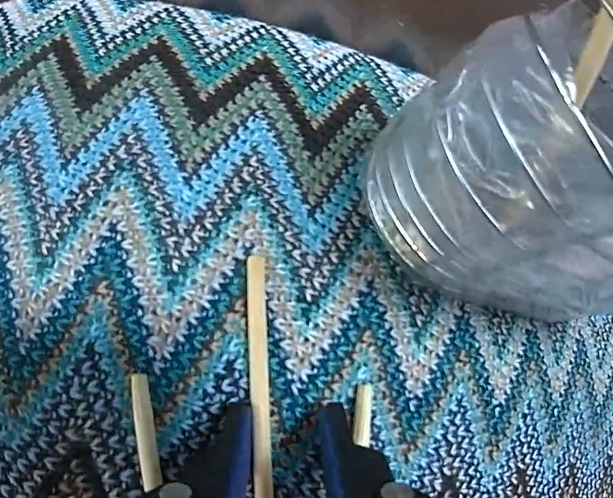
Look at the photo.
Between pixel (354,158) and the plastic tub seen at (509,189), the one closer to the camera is the plastic tub seen at (509,189).
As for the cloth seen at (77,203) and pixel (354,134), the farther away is pixel (354,134).
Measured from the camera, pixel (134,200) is 12.7 cm away.
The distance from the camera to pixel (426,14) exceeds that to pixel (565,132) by 10.1 cm.
